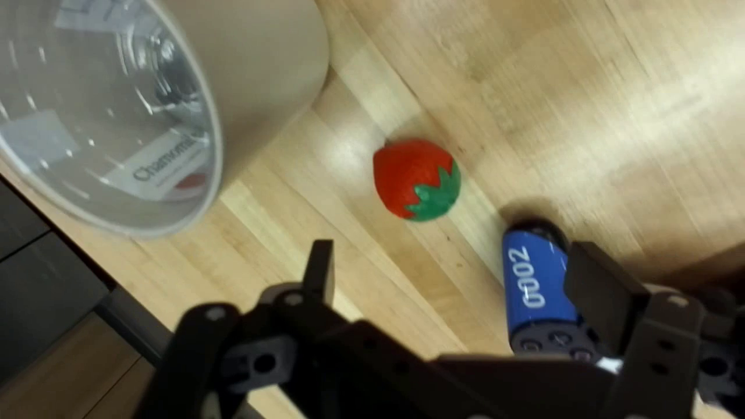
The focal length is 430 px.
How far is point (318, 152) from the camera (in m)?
0.262
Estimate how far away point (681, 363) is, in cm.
8.5
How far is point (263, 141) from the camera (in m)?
0.169
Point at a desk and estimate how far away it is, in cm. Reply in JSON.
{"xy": [611, 128], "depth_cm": 20.8}
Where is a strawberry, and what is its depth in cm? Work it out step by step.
Pixel: (414, 177)
Edge pixels: (375, 184), (460, 175)
Apparent size = sqrt((460 - 375)^2 + (184 - 175)^2) = 85 px
Real size: about 4.5 cm
Depth = focal length * real size / apparent size = 430 * 4.5 / 85 = 22.8 cm
